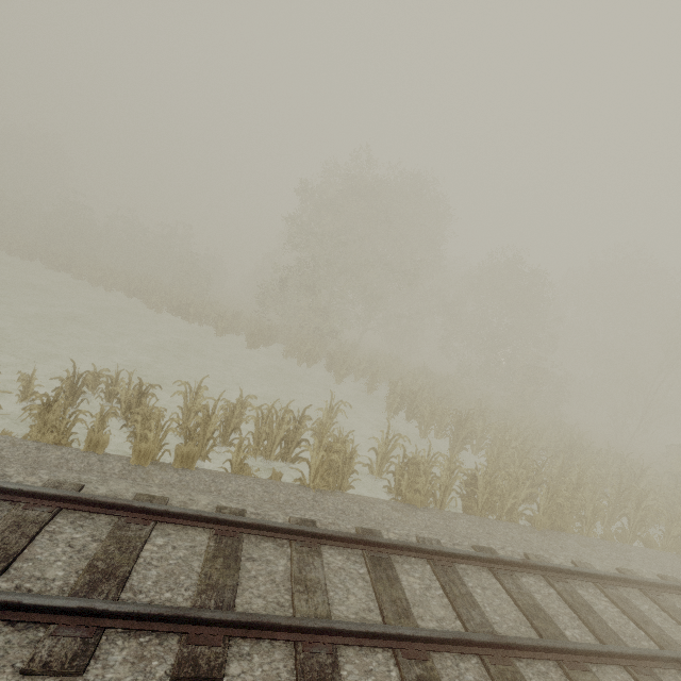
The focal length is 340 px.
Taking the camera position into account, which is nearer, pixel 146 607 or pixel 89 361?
pixel 146 607

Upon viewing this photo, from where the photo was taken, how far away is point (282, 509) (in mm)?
6102

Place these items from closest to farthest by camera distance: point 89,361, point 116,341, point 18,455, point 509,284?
point 18,455 < point 89,361 < point 116,341 < point 509,284

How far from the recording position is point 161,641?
3473 millimetres

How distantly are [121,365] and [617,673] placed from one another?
15.5 metres

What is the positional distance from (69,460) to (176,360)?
10324mm

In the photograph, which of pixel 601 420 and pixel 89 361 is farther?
pixel 601 420

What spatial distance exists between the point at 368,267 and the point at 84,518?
2004 centimetres

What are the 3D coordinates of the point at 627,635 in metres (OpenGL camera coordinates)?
(4.68, -4.82, -5.56)

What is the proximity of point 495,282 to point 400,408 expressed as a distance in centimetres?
1616

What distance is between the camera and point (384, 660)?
3.98m

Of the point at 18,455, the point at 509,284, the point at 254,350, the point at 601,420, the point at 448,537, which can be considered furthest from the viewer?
the point at 601,420

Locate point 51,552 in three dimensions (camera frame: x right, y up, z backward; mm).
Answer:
(-3417, -2511, -4027)

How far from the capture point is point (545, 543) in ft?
26.0

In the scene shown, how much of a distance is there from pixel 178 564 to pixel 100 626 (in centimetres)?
104

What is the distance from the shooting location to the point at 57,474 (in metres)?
5.29

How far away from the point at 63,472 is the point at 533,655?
7320 millimetres

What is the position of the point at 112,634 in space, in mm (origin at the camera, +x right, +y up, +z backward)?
(-2281, -2940, -3402)

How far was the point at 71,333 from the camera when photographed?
49.8ft

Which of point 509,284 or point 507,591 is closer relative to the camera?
point 507,591

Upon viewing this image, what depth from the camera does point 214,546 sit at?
4.76 meters

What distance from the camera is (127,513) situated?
4.82m

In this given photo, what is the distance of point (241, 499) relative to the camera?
20.0 feet
